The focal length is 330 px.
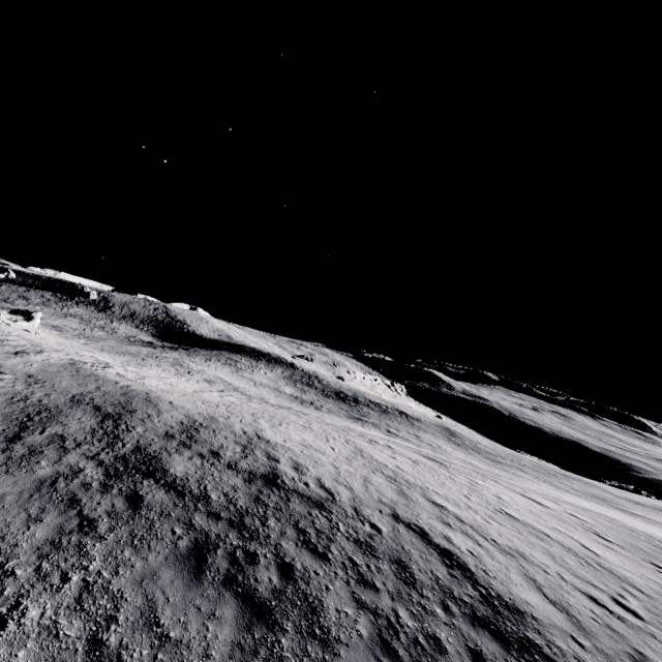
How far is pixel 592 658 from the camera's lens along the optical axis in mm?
7340

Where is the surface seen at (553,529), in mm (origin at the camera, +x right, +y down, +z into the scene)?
(9712, 8631, 14422)

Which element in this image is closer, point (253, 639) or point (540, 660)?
point (253, 639)

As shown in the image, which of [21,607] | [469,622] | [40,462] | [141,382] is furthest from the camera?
[141,382]

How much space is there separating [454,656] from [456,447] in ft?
164

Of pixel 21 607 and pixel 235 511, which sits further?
pixel 235 511

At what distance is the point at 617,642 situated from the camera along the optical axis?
8.07m

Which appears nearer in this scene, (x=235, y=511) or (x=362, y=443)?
(x=235, y=511)

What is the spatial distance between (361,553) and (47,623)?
6.33 meters

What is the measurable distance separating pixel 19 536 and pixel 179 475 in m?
3.70

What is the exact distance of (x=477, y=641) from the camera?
6.88 m

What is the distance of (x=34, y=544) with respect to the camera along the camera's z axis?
20.5 feet

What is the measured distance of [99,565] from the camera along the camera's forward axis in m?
6.26

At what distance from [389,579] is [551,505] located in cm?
1640

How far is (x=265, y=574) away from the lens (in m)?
7.08

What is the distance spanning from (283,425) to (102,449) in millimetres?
9774

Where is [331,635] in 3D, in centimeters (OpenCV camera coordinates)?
(1, 564, 612)

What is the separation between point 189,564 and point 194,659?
6.13 ft

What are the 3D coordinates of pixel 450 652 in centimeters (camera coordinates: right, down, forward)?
(234, 628, 647)

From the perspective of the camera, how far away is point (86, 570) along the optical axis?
608cm

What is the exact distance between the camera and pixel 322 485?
11.6 meters

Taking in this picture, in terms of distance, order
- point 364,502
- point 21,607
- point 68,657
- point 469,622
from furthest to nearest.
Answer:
point 364,502
point 469,622
point 21,607
point 68,657

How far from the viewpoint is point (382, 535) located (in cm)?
962
